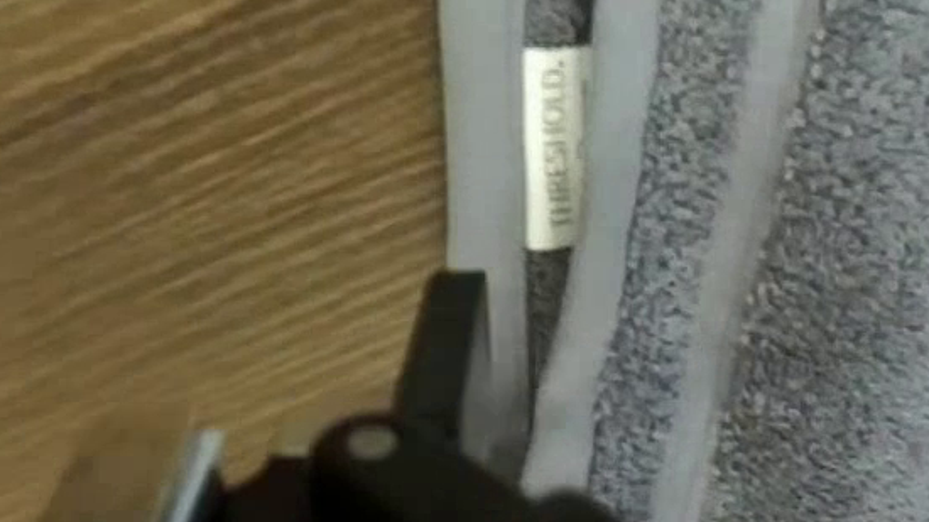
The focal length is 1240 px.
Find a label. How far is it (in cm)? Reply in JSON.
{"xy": [556, 147], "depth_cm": 25.0}
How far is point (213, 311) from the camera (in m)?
0.26
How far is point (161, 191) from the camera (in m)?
0.25
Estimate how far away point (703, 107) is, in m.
0.24
